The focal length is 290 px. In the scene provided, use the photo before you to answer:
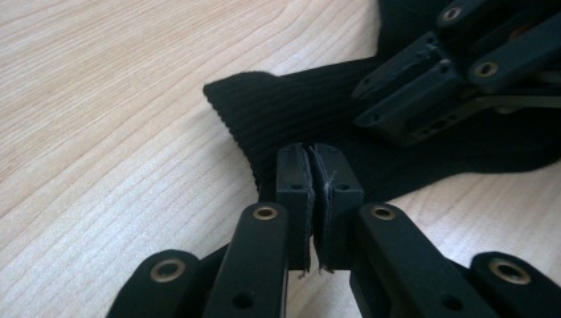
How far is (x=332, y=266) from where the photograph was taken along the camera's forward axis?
0.075m

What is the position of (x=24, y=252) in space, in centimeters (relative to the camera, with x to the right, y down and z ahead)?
(-9.8, 3.5, 10.9)

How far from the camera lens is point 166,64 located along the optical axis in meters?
0.149

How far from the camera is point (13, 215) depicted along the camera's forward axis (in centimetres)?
11.4

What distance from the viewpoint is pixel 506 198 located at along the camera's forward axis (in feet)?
0.409

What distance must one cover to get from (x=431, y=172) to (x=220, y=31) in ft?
0.430

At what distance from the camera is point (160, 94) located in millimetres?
141

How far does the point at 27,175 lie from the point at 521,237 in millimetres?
209

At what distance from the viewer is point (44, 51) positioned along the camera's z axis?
14.9cm

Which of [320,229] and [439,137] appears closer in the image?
[320,229]

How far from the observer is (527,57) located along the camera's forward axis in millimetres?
78

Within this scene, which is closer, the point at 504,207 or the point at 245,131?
the point at 245,131

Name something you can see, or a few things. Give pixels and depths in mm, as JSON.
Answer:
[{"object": "sock", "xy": [298, 113], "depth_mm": 108}]

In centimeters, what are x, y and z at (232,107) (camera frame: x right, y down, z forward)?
(-1.8, -1.9, 10.5)

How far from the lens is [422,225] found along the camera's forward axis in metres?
0.119

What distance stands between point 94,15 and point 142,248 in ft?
0.448

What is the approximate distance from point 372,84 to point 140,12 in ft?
0.460

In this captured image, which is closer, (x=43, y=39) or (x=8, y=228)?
(x=8, y=228)
